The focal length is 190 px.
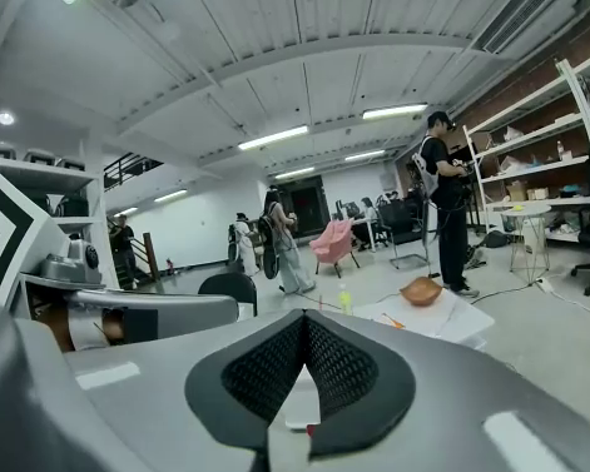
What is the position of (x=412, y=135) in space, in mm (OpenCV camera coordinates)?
(3333, -2790, 4332)

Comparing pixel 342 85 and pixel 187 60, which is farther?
pixel 342 85

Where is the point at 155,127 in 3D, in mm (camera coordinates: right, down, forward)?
(-2161, -1601, 2260)

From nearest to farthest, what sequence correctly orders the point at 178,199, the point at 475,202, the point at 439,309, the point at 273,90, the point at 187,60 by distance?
the point at 439,309 < the point at 187,60 < the point at 273,90 < the point at 475,202 < the point at 178,199

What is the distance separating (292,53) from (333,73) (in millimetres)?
840

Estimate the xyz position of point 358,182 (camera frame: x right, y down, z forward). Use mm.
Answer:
(1797, -1499, 4995)

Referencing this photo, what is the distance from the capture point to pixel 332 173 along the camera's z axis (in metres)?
5.039

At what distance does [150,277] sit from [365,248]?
5366 millimetres

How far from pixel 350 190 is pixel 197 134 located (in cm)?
396.5

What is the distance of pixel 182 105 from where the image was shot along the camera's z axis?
6.603ft

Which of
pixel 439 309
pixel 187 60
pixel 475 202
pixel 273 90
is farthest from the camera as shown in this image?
pixel 475 202

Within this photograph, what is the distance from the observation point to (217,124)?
2713mm

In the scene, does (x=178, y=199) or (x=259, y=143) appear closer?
(x=259, y=143)

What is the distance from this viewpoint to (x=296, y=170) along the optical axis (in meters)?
4.755

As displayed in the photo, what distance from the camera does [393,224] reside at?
8.906 feet

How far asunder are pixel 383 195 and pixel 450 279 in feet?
9.887

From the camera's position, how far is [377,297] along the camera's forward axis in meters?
1.942

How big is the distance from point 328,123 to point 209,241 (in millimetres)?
4054

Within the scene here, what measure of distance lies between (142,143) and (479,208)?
6.199 meters

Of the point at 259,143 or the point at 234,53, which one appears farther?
the point at 259,143

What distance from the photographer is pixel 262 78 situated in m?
1.905

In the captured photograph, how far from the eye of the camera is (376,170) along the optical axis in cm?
494.7

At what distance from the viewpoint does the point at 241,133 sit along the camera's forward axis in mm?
3181
